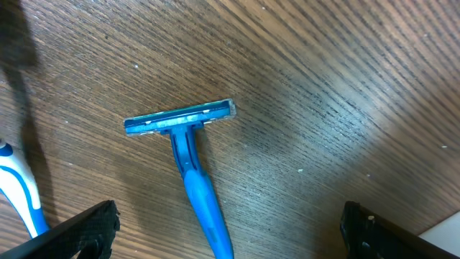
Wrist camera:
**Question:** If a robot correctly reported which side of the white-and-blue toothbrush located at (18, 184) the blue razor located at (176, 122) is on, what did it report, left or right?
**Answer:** right

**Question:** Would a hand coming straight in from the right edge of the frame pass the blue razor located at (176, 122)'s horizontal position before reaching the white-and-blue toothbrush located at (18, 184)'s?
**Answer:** yes

